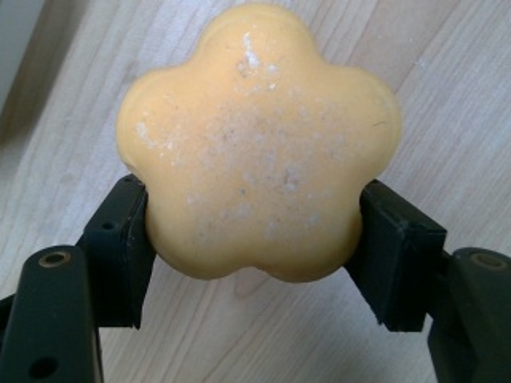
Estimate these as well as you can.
[INFO] the orange flower-shaped soap grip opening: 56 millimetres
